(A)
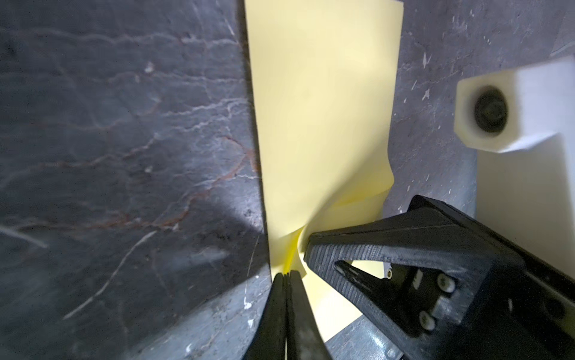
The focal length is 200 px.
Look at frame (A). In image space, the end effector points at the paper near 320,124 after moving up.
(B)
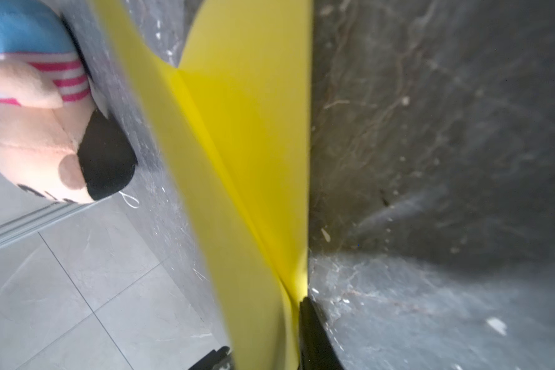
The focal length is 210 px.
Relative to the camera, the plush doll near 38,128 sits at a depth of 17.5 cm.
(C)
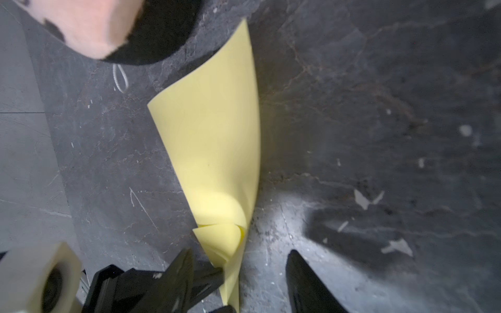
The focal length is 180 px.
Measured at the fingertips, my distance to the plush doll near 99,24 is 11.5 cm.
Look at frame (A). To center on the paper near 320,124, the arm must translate right.
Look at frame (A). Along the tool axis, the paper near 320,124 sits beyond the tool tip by 3.4 cm.
